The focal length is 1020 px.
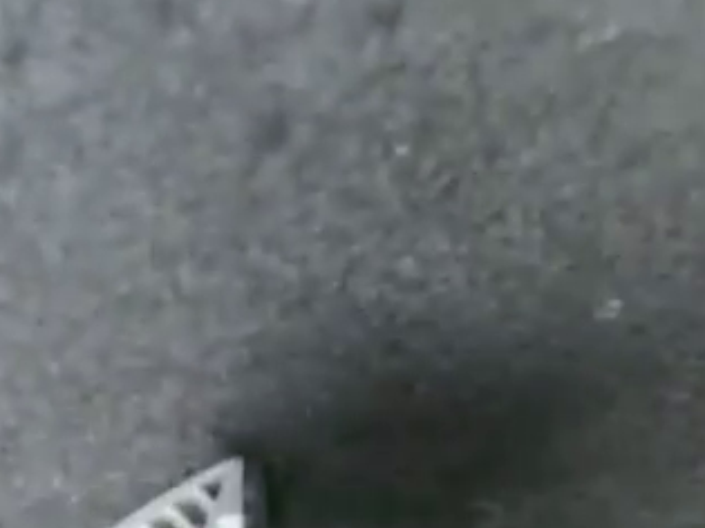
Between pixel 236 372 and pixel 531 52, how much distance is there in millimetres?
52

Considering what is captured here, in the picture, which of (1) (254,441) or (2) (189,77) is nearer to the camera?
(2) (189,77)

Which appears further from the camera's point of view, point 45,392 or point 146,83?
point 45,392

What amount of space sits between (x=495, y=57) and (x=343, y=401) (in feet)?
0.15

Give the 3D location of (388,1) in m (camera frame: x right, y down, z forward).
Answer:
(0.003, -0.024, 0.098)

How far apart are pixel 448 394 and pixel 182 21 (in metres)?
0.05

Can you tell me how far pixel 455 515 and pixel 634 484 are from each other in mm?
23

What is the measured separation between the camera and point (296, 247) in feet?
0.37

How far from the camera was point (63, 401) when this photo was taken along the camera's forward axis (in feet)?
0.42

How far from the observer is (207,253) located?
11.5 centimetres

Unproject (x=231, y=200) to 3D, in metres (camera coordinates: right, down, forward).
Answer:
(-0.013, -0.007, 0.111)

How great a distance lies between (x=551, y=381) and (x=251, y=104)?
0.157ft

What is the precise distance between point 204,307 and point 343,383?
0.063 ft

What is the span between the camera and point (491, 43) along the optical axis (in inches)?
3.89

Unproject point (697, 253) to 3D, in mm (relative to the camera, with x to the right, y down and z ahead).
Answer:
(36, -1, 109)

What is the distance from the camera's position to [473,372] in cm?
12.1

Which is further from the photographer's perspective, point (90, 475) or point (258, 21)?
point (90, 475)

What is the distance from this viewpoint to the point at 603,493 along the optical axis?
5.09 inches

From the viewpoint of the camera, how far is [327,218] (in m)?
0.11

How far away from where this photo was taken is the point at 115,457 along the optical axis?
13.3 cm

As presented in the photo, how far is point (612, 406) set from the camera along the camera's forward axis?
121 millimetres
